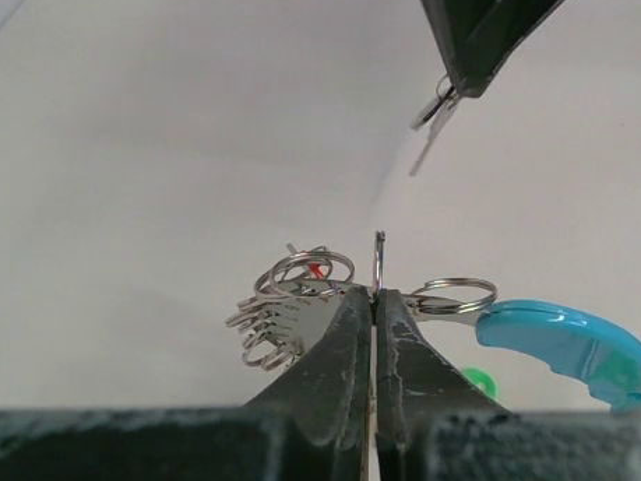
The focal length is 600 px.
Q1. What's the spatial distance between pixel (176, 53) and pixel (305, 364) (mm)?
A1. about 458 mm

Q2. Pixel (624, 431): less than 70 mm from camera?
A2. yes

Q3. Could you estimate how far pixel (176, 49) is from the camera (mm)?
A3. about 509 mm

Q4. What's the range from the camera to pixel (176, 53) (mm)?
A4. about 506 mm

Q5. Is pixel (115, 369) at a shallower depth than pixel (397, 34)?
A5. yes

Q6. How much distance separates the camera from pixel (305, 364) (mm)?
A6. about 97 mm

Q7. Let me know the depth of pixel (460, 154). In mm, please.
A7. about 374 mm

